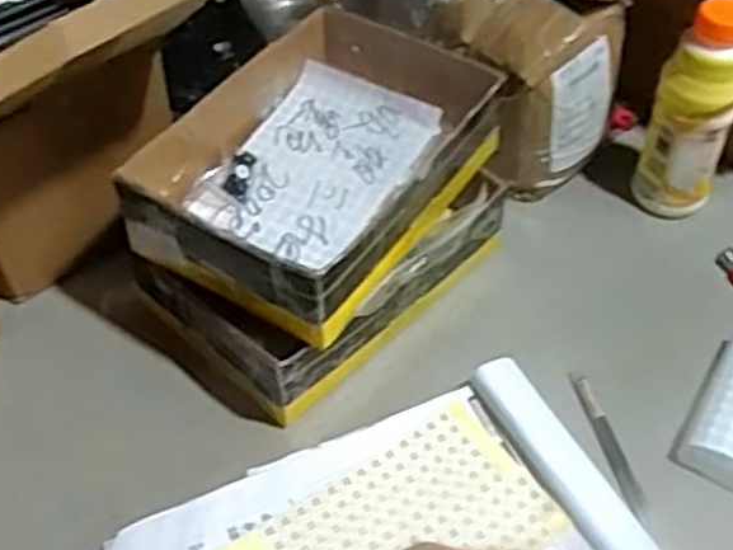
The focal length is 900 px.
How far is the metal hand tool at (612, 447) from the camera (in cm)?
64.8
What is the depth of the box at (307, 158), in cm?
67.3
